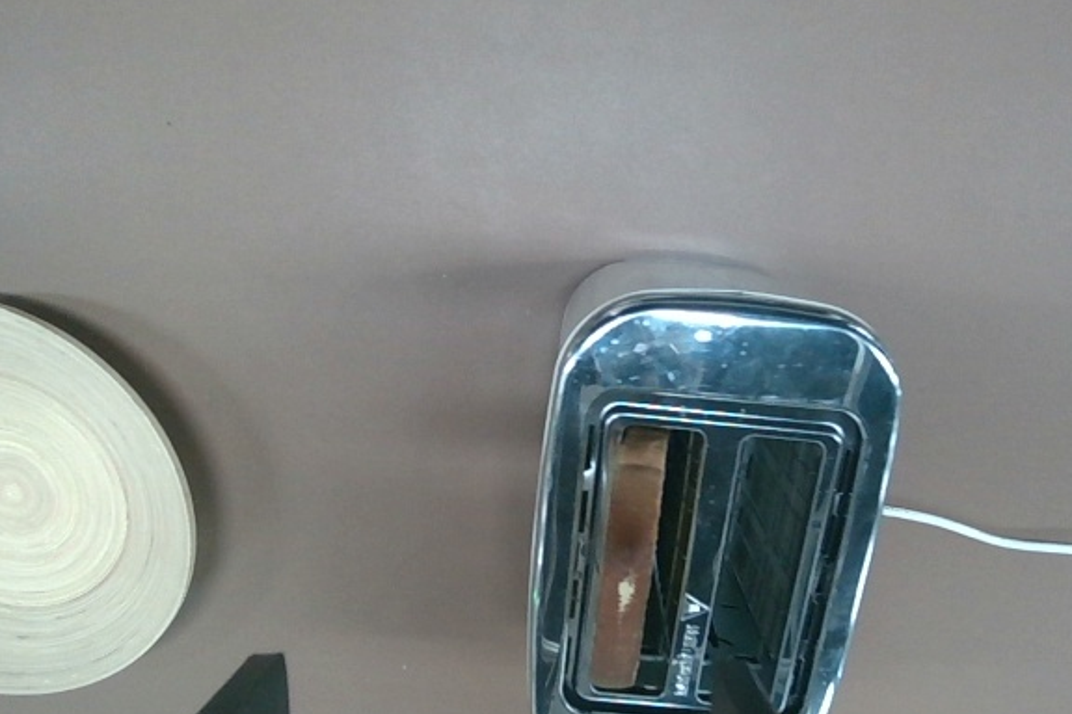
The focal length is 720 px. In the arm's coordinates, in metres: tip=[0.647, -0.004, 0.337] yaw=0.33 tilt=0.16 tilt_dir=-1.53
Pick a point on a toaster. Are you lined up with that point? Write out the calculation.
Toaster: pixel (728, 354)
Where the gripper would land: (544, 450)
Error right in the picture ≈ 0.078 m
Error up in the picture ≈ 0.044 m
Picture right, in the arm's axes = (cos(yaw), sin(yaw)) = (cos(0.33), sin(0.33)) = (0.946, 0.324)
Picture up, in the arm's axes = (-sin(yaw), cos(yaw)) = (-0.324, 0.946)
Move = error right * picture right + error up * picture up = 0.078 * (0.946, 0.324) + 0.044 * (-0.324, 0.946) = (0.060, 0.067) m
New position = tip + move = (0.647, -0.004) + (0.060, 0.067) = (0.707, 0.063) m
Length of the move = sqrt(0.060^2 + 0.067^2) = 0.090 m
Lined up (within 0.02 m)? 0.090 >= 0.02, so no
